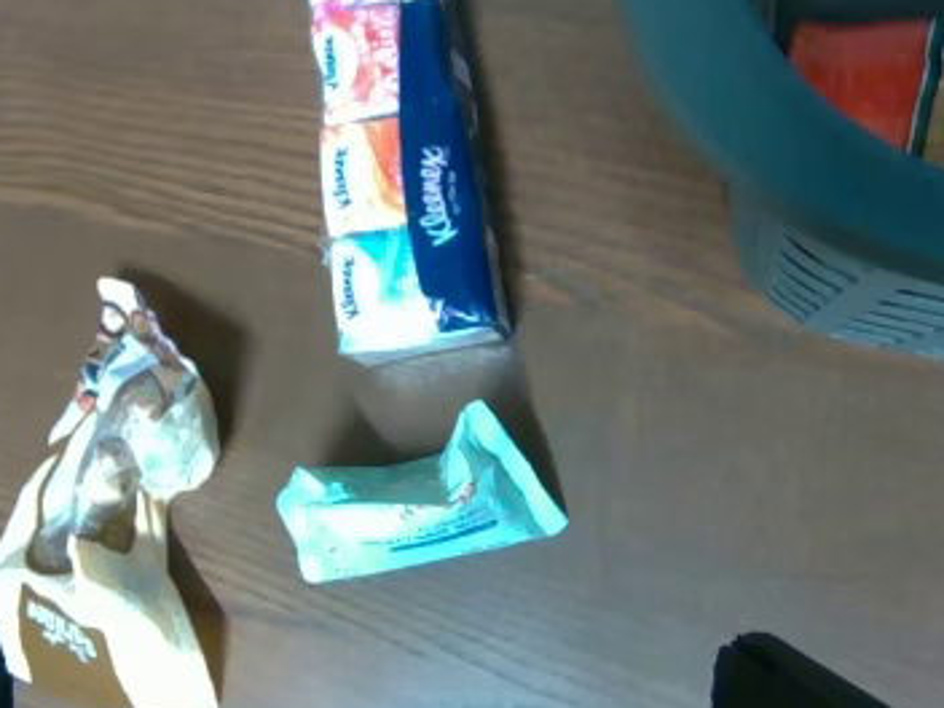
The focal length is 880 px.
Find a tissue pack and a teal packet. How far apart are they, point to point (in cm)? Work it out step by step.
Tissue pack: at (403, 124), depth ≈ 39.2 cm
Teal packet: at (419, 505), depth ≈ 37.4 cm
Offset in the image plane ≈ 16.8 cm
Depth offset = 39.2 - 37.4 = 1.8 cm
Total distance = sqrt(offset in the image plane^2 + depth offset^2) = sqrt(16.8^2 + 1.8^2) = 16.9 cm
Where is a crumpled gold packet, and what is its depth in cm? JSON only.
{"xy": [119, 526], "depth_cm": 44.1}
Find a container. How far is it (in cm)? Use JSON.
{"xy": [891, 178], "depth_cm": 13.7}
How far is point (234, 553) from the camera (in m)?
0.453
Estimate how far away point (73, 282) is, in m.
0.506
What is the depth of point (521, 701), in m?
0.402
